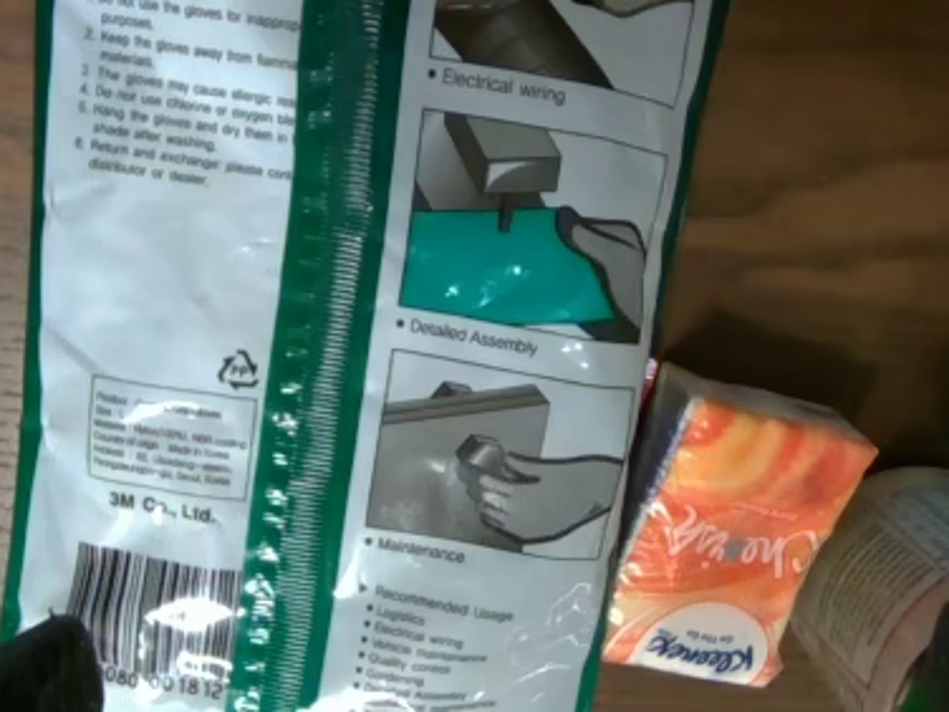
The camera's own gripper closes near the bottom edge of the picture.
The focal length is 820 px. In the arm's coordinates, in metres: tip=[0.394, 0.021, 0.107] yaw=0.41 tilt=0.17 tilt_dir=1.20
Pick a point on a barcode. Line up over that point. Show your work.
Barcode: at (155, 604)
Spot straight below the gripper: (453, 436)
Offset right in the picture: about -0.066 m
Offset up in the picture: about -0.039 m
Picture right, in the arm's axes = (cos(yaw), sin(yaw)) = (cos(0.41), sin(0.41)) = (0.917, 0.399)
Picture up, in the arm's axes = (-sin(yaw), cos(yaw)) = (-0.399, 0.917)
Move = offset right * picture right + offset up * picture up = -0.066 * (0.917, 0.399) + (-0.039) * (-0.399, 0.917) = (-0.045, -0.062) m
New position = tip + move = (0.394, 0.021) + (-0.045, -0.062) = (0.349, -0.041) m
Distance to move = sqrt((-0.045)^2 + (-0.062)^2) = 0.077 m
Already lined up (within 0.02 m)? 0.077 >= 0.02, so no
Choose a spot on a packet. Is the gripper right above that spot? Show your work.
Packet: at (334, 367)
Spot straight below the gripper: (453, 436)
Offset right in the picture: about -0.024 m
Offset up in the picture: about 0.014 m
Picture right, in the arm's axes = (cos(yaw), sin(yaw)) = (cos(0.41), sin(0.41)) = (0.917, 0.399)
Picture up, in the arm's axes = (-sin(yaw), cos(yaw)) = (-0.399, 0.917)
Move = offset right * picture right + offset up * picture up = -0.024 * (0.917, 0.399) + 0.014 * (-0.399, 0.917) = (-0.028, 0.003) m
New position = tip + move = (0.394, 0.021) + (-0.028, 0.003) = (0.366, 0.024) m
Distance to move = sqrt((-0.028)^2 + 0.003^2) = 0.028 m
Lined up (within 0.02 m)? 0.028 >= 0.02, so no
